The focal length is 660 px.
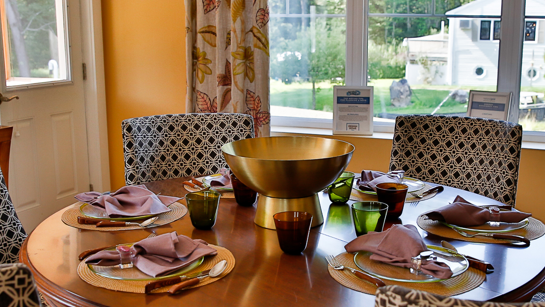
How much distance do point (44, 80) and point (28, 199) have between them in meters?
0.69

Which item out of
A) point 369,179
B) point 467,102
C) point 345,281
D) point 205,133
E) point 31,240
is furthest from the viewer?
point 467,102

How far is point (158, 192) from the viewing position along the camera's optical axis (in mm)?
2209

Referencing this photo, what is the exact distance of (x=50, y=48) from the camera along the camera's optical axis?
13.1 ft

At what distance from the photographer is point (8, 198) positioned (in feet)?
6.92

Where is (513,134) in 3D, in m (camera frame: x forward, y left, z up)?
(2.48, -0.91, 0.07)

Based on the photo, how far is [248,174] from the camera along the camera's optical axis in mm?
1686

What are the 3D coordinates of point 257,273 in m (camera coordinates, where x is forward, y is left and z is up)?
(1.46, 0.03, -0.26)

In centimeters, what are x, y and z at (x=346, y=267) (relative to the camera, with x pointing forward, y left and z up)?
(145, -16, -25)

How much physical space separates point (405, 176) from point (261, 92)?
1.35 meters

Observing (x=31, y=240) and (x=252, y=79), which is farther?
(x=252, y=79)

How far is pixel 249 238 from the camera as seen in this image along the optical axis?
1.71m

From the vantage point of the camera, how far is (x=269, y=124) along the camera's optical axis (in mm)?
3796

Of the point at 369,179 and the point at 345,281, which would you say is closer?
the point at 345,281

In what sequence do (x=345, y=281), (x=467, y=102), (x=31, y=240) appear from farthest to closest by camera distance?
1. (x=467, y=102)
2. (x=31, y=240)
3. (x=345, y=281)

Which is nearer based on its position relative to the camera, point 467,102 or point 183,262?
point 183,262

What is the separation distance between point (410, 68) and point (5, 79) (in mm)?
2219

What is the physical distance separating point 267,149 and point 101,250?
0.67 m

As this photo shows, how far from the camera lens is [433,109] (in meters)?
3.67

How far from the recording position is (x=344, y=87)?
3.61m

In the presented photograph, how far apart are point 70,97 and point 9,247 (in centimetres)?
222

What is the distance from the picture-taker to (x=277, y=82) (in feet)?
13.1

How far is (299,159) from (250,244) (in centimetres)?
31
